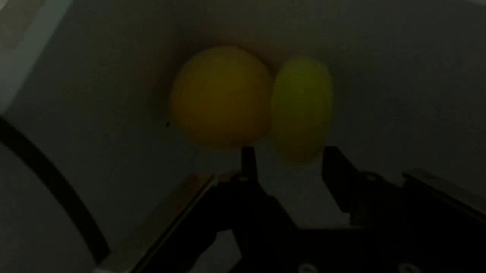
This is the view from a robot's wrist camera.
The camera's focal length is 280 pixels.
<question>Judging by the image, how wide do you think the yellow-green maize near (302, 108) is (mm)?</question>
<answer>32 millimeters</answer>
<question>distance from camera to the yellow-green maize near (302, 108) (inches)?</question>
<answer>5.6 inches</answer>
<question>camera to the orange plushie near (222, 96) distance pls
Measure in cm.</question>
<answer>15.6 centimeters</answer>
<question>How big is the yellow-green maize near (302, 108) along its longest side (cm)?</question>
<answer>5.9 centimeters</answer>
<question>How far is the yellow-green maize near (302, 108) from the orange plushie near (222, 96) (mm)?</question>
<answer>45 millimeters</answer>
